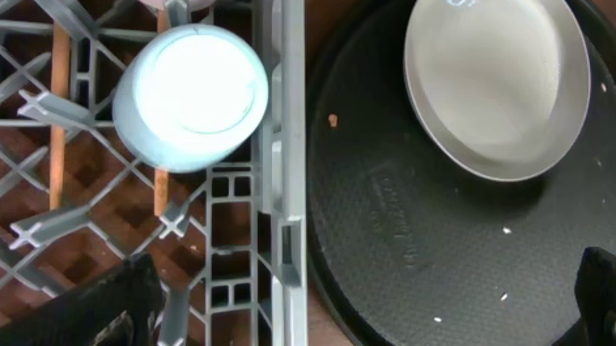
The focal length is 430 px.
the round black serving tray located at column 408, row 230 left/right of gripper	right
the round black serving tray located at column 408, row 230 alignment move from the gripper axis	right by 2.9 centimeters and down by 14.5 centimeters
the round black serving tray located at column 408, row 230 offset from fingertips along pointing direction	18.7 centimeters
